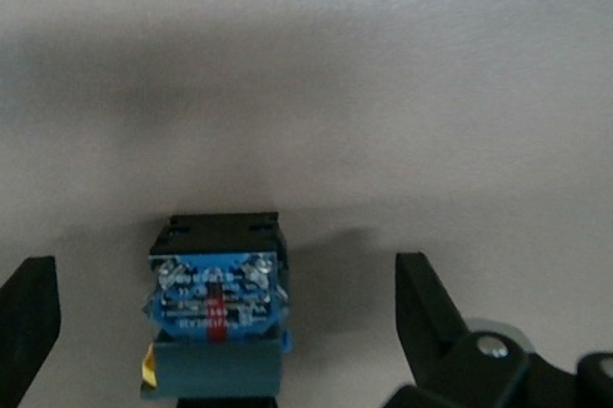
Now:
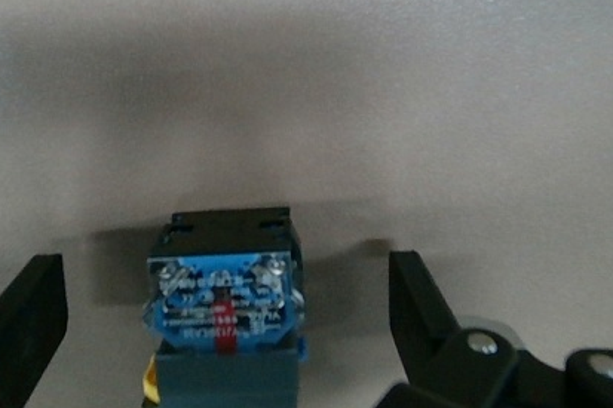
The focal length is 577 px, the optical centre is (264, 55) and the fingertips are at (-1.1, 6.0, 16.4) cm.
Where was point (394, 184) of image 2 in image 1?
[384, 183]
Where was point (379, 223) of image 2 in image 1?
[371, 216]
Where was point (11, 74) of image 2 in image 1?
[27, 86]
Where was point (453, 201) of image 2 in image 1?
[446, 198]
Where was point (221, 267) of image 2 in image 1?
[214, 265]
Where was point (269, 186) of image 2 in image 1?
[260, 192]
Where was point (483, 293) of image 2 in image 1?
[476, 285]
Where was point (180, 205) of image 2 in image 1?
[178, 208]
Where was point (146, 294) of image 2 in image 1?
[146, 287]
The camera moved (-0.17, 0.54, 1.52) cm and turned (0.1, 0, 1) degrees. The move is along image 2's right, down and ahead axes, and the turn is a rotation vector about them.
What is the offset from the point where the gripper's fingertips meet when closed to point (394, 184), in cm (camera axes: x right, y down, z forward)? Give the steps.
In image 1: (384, 183)
Lens distortion: small
Without the rotation = (384, 183) rotated by (-0.1, 0, -1) degrees = (386, 182)
Shift in x = 386 - 394 = -8 px, too small to triangulate
Depth by eye ~ 14.6 cm
Right of the camera = (x - centre x) * depth / focal length = (394 - 264) * 14.6 / 577 = 3.3 cm
Down from the camera = (y - centre y) * depth / focal length = (184 - 55) * 14.6 / 577 = 3.3 cm
Offset = (right, down, depth) - fingertips = (3.3, 3.3, 14.6) - (-1.1, 6.0, 16.4) = (4.4, -2.7, -1.8) cm
Between the fingers? no
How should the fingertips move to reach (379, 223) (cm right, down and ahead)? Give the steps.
In image 1: (371, 216)
Lens distortion: small
Without the rotation = (371, 216) rotated by (-0.1, 0, -1) degrees = (374, 215)
Shift in y = 215 - 223 = -8 px, too small to triangulate
Depth by eye ~ 14.7 cm
Right of the camera = (x - centre x) * depth / focal length = (379 - 264) * 14.7 / 577 = 2.9 cm
Down from the camera = (y - centre y) * depth / focal length = (223 - 55) * 14.7 / 577 = 4.3 cm
Offset = (right, down, depth) - fingertips = (2.9, 4.3, 14.7) - (-1.1, 6.0, 16.4) = (4.0, -1.7, -1.7) cm
Between the fingers? no
